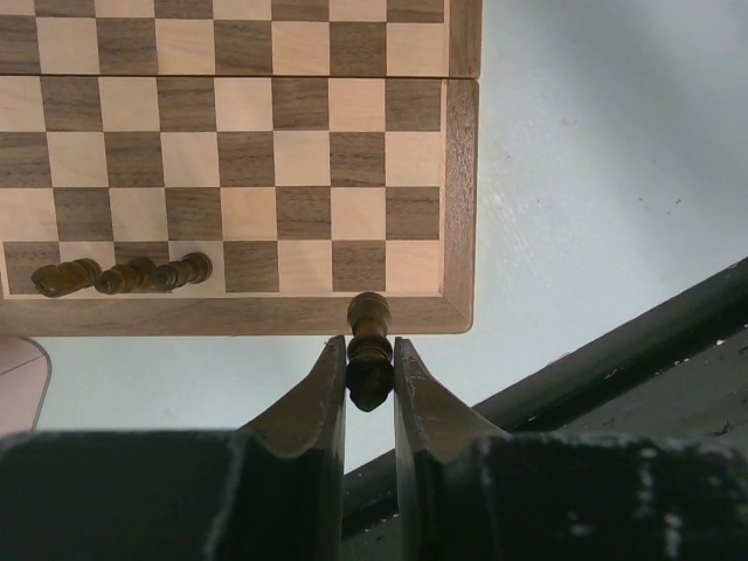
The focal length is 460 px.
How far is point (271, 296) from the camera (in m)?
0.261
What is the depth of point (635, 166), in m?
0.282
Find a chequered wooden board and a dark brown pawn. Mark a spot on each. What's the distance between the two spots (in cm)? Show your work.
Chequered wooden board: pixel (129, 37), depth ≈ 23.7 cm
Dark brown pawn: pixel (55, 281), depth ≈ 22.2 cm
Gap in the image plane ≈ 13.1 cm
Depth gap = 23.7 - 22.2 = 1.5 cm
Distance = sqrt(gap in the image plane^2 + depth gap^2) = sqrt(13.1^2 + 1.5^2) = 13.2 cm
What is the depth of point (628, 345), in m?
0.300
